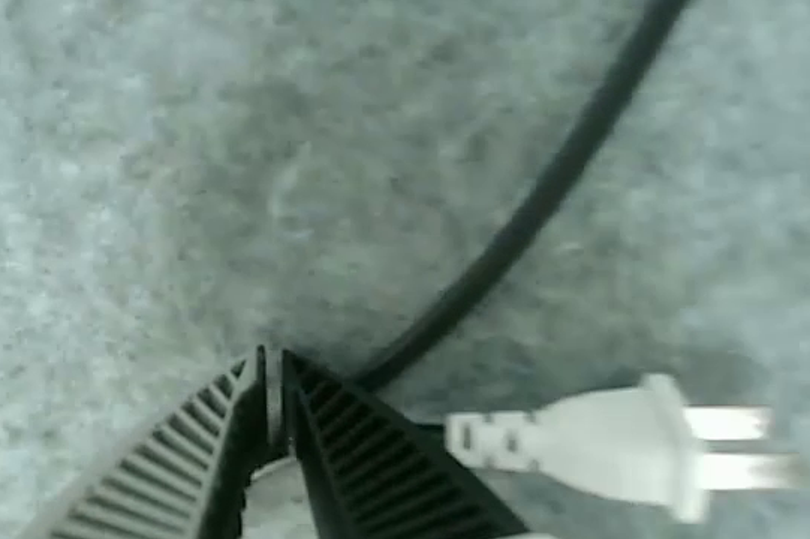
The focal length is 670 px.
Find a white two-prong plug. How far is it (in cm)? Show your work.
Location: (599, 443)
Opposite edges: (608, 499), (638, 384)
Size in pixels = √((638 − 608)² + (499 − 384)²) = 119 px
Real size ≈ 2.1 cm
Depth = focal length × real size ÷ size in pixels = 670 × 2.1 ÷ 119 = 11.8 cm
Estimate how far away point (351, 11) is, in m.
0.124
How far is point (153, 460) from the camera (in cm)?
9.7
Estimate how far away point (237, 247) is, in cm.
13.4
